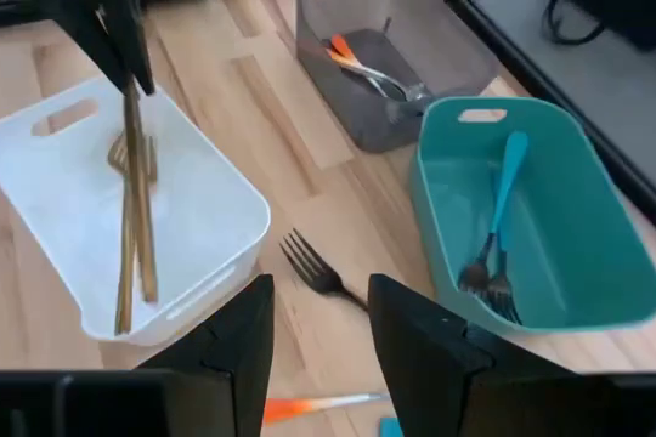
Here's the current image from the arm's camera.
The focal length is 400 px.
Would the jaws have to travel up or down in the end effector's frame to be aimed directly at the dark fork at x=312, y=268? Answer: Down
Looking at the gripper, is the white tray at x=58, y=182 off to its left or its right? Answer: Left
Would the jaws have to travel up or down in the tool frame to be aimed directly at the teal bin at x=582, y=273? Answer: Down
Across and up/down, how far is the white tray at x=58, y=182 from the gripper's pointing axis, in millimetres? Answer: 218 millimetres left and 35 millimetres down
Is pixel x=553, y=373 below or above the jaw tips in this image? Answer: Below
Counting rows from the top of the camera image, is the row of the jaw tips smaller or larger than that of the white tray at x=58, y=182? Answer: Larger
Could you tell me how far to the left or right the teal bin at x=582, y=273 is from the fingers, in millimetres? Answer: 248 millimetres right
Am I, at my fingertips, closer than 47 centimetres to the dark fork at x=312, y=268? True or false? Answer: True
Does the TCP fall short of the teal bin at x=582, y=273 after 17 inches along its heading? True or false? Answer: False
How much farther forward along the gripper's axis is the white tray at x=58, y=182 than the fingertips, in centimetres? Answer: 24.5 centimetres
